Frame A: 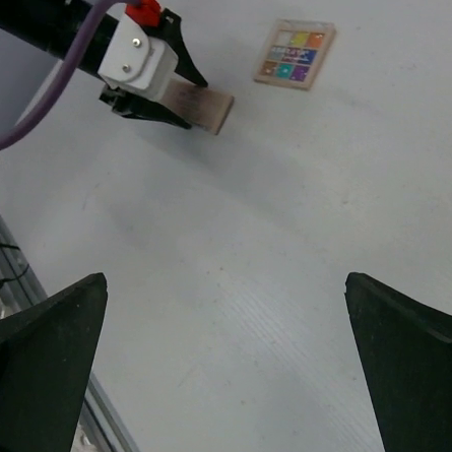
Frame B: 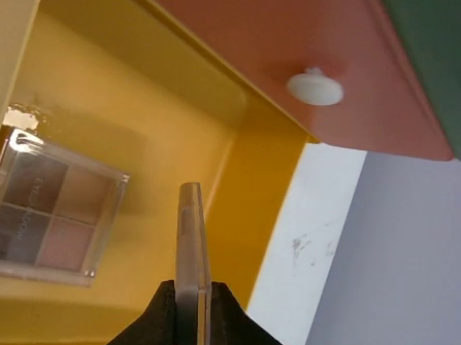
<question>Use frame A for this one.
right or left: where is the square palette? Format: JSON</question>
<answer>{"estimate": "right"}</answer>
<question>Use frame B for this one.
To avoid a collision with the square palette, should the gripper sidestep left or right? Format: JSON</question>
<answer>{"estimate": "right"}</answer>
